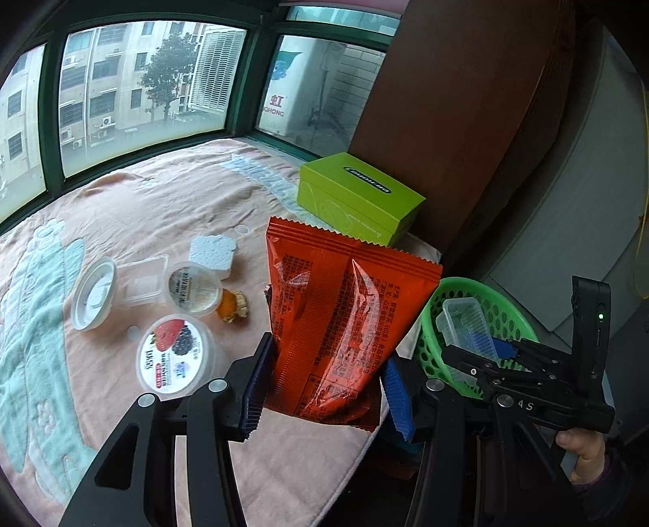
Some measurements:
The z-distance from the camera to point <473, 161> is 0.382 m.
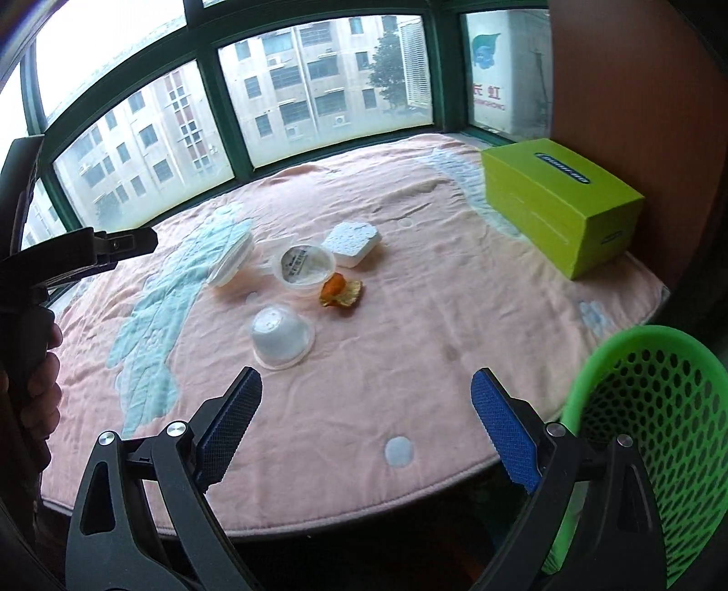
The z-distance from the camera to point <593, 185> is 0.230 m.
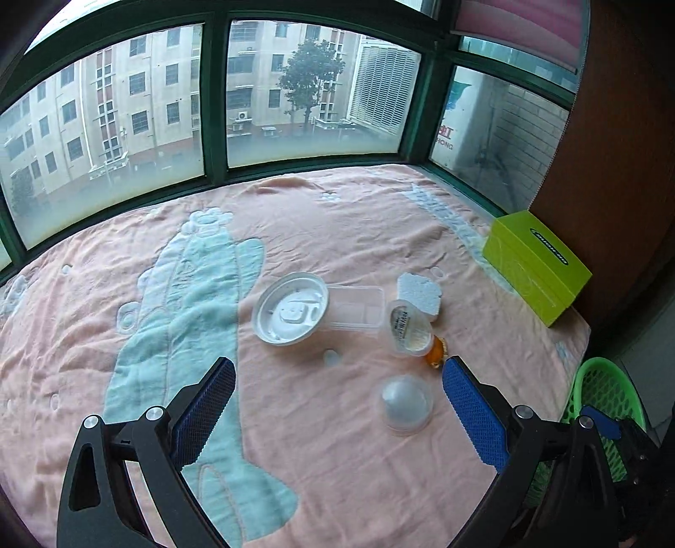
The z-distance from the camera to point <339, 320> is 0.314 m.
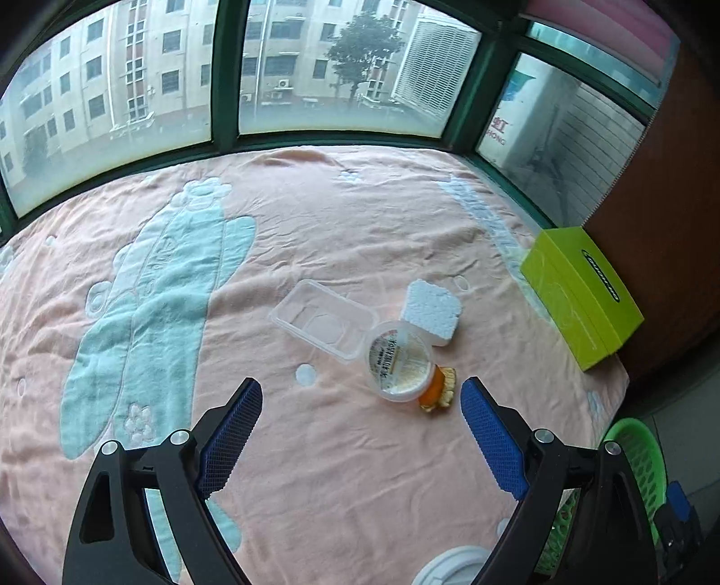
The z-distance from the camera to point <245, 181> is 0.391 m.
